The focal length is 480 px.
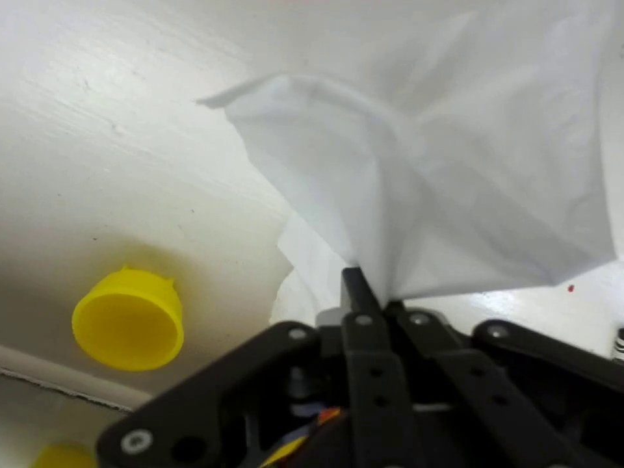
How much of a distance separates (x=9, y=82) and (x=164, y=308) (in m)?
0.129

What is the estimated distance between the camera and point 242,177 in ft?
0.786

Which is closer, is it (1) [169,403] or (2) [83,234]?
(1) [169,403]

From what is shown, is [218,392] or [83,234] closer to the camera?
[218,392]

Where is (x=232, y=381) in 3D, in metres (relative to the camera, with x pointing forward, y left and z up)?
(0.101, 0.017, -0.032)

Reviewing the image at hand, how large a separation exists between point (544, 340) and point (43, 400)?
12.13 inches

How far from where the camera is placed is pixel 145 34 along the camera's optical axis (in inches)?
7.96

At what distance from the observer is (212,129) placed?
0.226 m

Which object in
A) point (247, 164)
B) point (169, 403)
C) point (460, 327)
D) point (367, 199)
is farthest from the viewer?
point (460, 327)

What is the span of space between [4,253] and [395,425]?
0.850 feet

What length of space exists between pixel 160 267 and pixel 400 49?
0.557 feet

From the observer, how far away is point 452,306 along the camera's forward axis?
0.951 ft

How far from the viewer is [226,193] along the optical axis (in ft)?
0.800

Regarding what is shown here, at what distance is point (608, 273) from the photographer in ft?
0.913

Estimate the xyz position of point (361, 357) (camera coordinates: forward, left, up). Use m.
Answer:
(0.105, -0.011, -0.027)

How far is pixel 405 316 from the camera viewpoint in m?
0.134

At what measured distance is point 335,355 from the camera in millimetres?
121
